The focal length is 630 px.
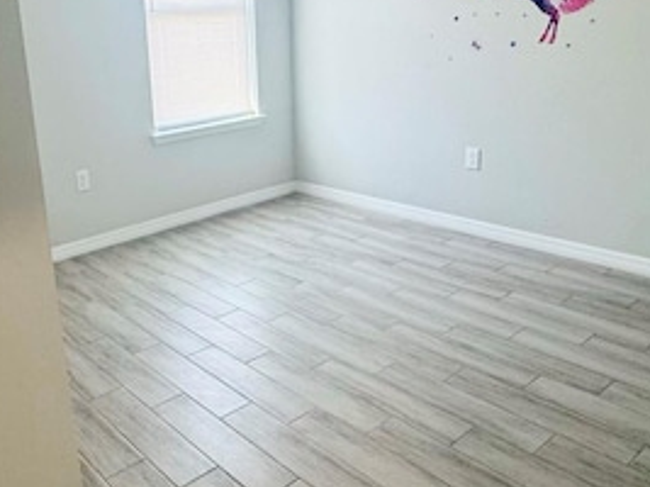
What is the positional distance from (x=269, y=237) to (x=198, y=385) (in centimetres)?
161

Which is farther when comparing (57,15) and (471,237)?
(471,237)

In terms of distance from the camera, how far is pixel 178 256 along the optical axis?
3.49m

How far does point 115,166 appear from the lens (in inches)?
139

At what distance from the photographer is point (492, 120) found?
142 inches

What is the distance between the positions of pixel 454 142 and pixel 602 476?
2163 mm

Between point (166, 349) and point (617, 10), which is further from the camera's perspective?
point (617, 10)

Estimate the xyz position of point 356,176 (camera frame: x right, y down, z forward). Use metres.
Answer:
(0.16, -0.46, 4.33)

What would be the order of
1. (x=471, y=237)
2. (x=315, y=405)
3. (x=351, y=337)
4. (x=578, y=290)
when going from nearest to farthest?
1. (x=315, y=405)
2. (x=351, y=337)
3. (x=578, y=290)
4. (x=471, y=237)

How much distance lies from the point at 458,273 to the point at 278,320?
1017 millimetres

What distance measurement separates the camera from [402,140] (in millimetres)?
3994

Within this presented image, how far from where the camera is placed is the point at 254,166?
4375 mm

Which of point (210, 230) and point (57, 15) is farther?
point (210, 230)

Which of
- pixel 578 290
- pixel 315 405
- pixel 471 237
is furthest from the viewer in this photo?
pixel 471 237

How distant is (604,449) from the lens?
6.96 ft

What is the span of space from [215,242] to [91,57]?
4.21 feet

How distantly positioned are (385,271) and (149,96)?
1.69m

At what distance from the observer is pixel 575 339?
275 centimetres

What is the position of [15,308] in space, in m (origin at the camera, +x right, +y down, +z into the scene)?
(-0.51, 0.11, 0.95)

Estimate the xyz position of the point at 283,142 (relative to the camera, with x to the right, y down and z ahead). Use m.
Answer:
(-0.34, -0.74, 4.53)

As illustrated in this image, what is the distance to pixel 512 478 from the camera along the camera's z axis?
6.47 feet

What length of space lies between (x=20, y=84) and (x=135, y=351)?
181cm

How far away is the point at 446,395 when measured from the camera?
7.66ft
